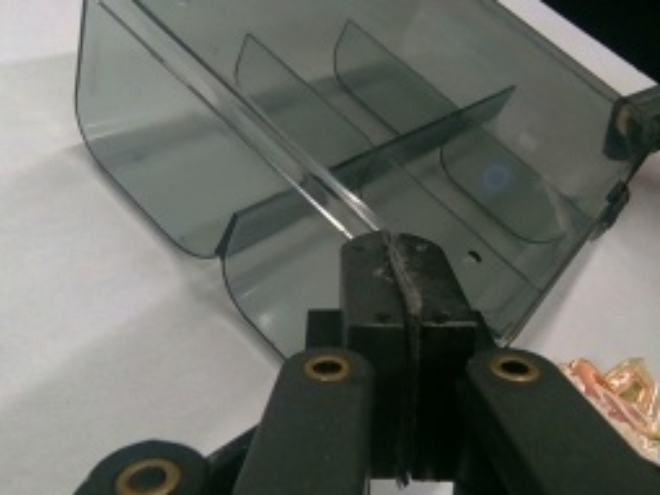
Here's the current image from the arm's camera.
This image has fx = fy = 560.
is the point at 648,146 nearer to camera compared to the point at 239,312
Nope
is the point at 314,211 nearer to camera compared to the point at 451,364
Nope
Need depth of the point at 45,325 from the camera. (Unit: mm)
116mm
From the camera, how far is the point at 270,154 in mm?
122mm
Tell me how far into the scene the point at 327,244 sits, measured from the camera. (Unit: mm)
130mm
